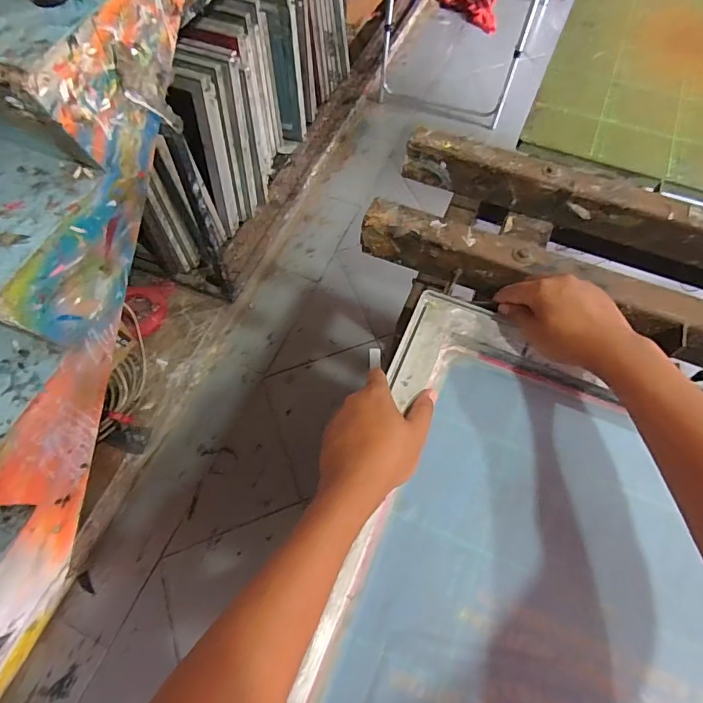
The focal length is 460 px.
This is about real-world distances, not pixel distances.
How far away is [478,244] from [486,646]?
377 mm

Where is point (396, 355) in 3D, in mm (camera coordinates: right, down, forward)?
(45, 3, 470)

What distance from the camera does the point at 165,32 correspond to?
84.6 centimetres

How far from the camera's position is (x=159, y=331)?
1.455 meters

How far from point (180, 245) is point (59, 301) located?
61.2 centimetres

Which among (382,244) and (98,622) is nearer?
(382,244)

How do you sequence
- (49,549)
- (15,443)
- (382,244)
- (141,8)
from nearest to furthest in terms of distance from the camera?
(382,244)
(141,8)
(15,443)
(49,549)

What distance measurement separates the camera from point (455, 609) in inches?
15.10

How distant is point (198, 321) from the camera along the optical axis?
147.8 centimetres

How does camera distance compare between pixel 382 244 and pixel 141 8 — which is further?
pixel 141 8

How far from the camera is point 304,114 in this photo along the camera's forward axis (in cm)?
177.3

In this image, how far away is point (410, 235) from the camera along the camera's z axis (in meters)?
0.518

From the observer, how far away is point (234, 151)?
1391 mm

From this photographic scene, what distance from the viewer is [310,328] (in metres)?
1.571

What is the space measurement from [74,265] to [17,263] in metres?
0.107

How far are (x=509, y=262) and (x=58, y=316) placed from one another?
0.804 metres

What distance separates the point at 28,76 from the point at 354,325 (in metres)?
1.072

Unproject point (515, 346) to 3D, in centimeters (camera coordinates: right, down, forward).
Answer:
(16.4, -0.6, 46.8)

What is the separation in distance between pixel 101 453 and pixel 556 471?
1221mm

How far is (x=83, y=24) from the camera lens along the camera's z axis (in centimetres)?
69.2

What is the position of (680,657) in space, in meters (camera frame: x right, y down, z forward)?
(0.254, 0.236, 0.369)

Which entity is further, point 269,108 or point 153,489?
point 269,108

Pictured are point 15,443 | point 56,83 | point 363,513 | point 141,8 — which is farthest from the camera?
point 15,443
